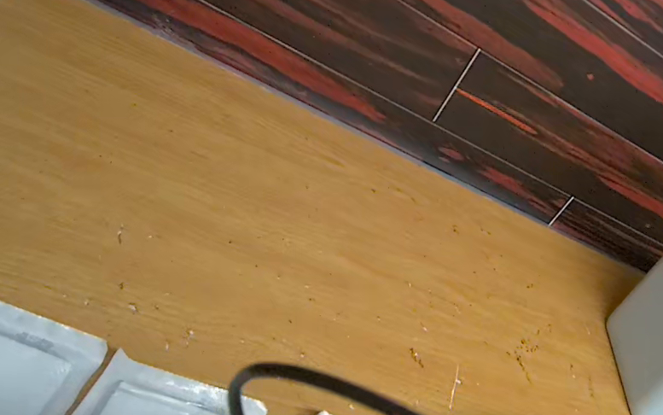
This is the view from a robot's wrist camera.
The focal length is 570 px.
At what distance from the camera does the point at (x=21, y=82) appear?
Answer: 55.0 centimeters
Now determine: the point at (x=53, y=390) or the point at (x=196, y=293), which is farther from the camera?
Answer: the point at (x=196, y=293)
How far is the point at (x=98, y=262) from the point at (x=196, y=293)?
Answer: 6.2 centimeters
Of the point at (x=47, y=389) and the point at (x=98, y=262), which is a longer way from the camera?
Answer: the point at (x=98, y=262)
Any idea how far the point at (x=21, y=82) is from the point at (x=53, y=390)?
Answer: 26.1 centimeters
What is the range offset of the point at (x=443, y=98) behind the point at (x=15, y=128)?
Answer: 17.1 centimeters
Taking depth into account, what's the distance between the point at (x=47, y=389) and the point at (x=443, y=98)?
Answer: 46.0 centimeters
